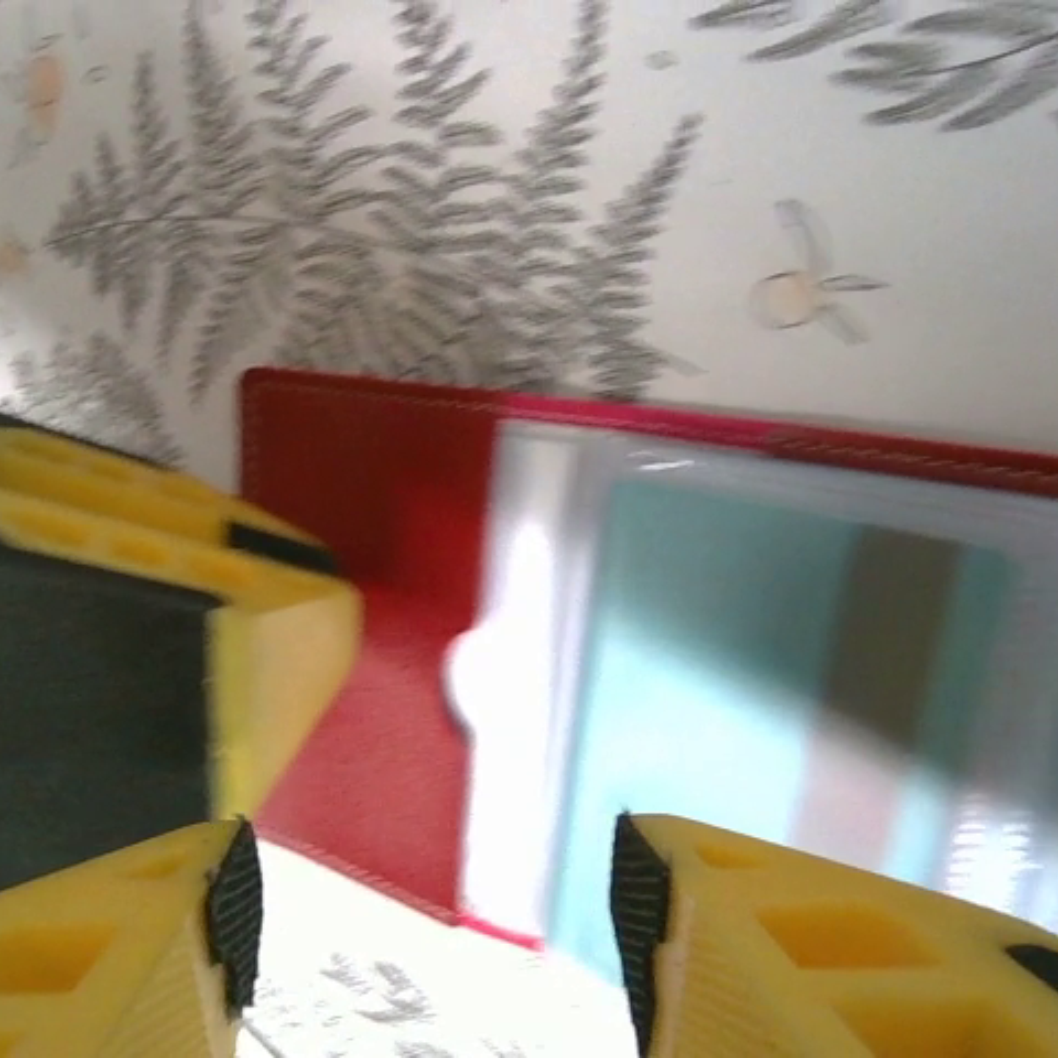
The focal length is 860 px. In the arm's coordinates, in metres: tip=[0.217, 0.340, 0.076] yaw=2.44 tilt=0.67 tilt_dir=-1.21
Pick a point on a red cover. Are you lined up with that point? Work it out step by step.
Red cover: pixel (373, 463)
Where the gripper would land if it went straight down: (624, 712)
Gap right in the image ≈ -0.053 m
Gap up in the image ≈ 0.038 m
Image right, in the arm's axes = (cos(yaw), sin(yaw)) = (cos(2.44), sin(2.44)) = (-0.764, 0.645)
Image up, in the arm's axes = (-sin(yaw), cos(yaw)) = (-0.645, -0.764)
Move = gap right × image right + gap up × image up = -0.053 × (-0.764, 0.645) + 0.038 × (-0.645, -0.764) = (0.016, -0.063) m
Target = tip + move = (0.217, 0.340) + (0.016, -0.063) = (0.233, 0.277) m
Length of the move = √(0.016² + (-0.063)²) = 0.065 m
Lined up (within 0.02 m)? 0.065 ≥ 0.02, so no
